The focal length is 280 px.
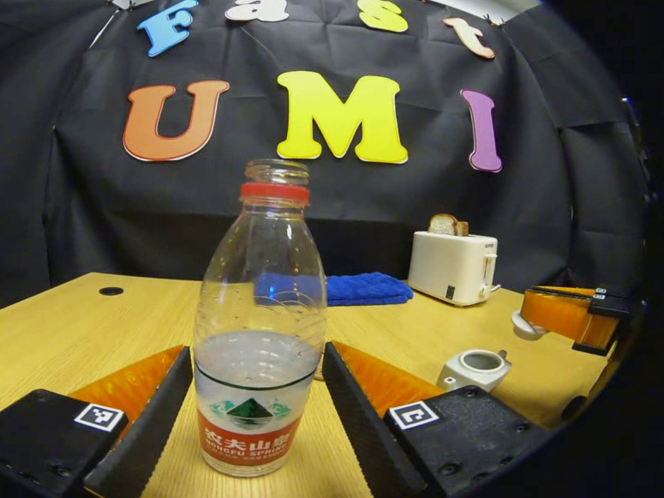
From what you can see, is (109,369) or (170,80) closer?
(109,369)

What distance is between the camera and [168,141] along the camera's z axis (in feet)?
1.74

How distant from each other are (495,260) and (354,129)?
487mm

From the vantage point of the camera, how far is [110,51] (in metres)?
0.41

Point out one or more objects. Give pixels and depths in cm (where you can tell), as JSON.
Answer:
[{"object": "teapot", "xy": [475, 369]}, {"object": "wooden table", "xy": [58, 343], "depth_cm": 18.1}]

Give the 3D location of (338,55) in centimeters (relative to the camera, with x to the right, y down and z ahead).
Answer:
(6.8, -63.7, 61.1)

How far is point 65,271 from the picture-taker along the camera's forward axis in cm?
47.2

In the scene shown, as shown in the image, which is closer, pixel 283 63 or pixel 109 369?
pixel 109 369

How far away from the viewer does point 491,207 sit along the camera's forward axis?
2.360 ft

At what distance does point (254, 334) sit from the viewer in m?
0.11

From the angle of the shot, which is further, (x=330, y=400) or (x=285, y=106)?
(x=285, y=106)

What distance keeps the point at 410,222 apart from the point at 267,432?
646mm

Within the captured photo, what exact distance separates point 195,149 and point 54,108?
502mm

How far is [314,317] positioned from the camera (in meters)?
0.12

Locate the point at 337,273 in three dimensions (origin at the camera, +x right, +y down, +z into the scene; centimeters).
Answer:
(1.4, 6.8, 68.3)

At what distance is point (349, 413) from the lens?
10.3cm

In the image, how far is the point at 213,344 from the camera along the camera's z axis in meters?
0.11

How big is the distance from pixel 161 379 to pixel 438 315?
0.48 m
